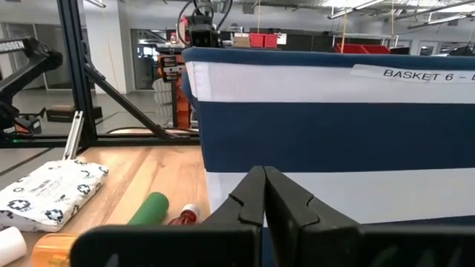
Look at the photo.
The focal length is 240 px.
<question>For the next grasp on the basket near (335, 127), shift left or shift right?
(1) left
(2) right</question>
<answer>2</answer>
